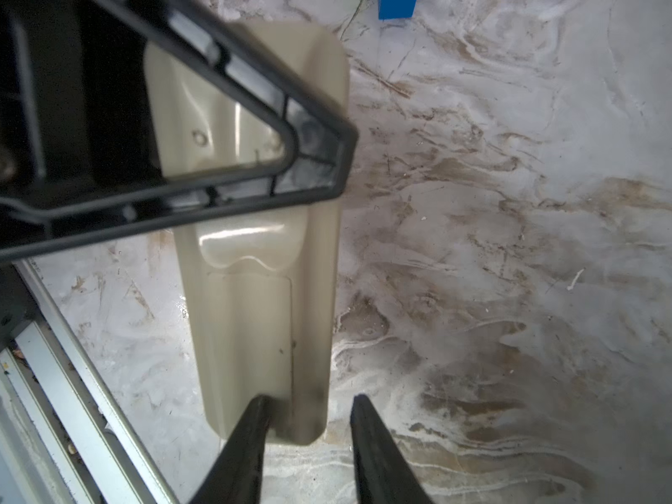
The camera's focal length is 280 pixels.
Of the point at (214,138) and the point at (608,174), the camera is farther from the point at (608,174).
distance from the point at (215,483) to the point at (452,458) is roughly 7.6 in
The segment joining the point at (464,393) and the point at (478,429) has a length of 0.9 in.
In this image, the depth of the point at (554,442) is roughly 7.9 in.
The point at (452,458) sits 7.8 in from the camera.
